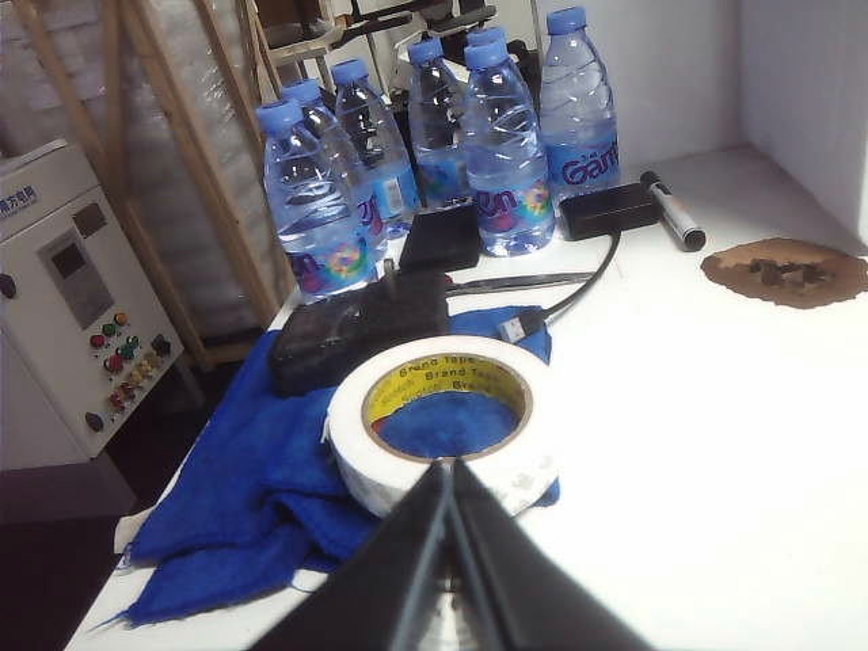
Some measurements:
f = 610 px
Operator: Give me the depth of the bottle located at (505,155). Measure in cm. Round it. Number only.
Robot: 48
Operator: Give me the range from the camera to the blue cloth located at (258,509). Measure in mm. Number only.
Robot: 318
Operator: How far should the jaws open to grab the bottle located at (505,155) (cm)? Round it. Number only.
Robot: 6
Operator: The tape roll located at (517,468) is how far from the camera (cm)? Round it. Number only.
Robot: 27
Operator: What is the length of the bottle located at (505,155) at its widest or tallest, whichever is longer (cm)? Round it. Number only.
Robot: 17
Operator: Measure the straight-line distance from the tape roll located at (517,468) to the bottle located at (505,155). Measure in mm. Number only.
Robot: 289
